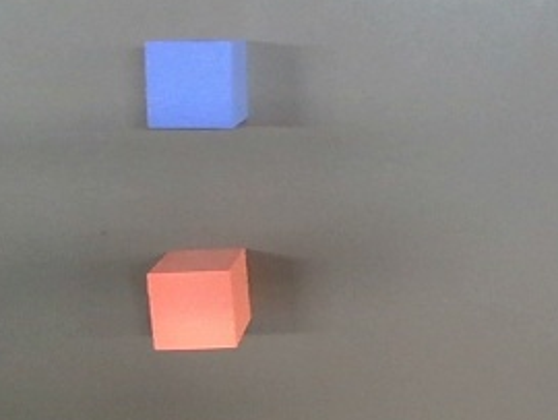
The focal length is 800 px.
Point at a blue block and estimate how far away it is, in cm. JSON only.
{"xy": [197, 81], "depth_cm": 55.7}
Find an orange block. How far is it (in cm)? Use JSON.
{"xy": [197, 284], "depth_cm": 59.0}
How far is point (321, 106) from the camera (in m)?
0.619
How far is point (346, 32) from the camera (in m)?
0.607
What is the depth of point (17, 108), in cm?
62.4
